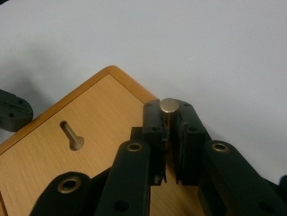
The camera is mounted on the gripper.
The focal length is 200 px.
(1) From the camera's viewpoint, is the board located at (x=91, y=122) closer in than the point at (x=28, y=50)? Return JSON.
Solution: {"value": true}
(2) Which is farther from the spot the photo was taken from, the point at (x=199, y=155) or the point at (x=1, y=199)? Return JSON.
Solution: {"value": "point at (x=1, y=199)"}
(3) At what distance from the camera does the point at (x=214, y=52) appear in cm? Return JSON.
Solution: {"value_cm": 17.6}
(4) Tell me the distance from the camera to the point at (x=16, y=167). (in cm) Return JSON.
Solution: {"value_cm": 12.7}
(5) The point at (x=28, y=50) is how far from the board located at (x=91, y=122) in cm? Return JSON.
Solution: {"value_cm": 17.4}
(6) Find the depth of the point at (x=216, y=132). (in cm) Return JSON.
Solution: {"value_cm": 13.3}
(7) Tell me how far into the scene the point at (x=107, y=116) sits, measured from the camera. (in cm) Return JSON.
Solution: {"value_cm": 13.4}
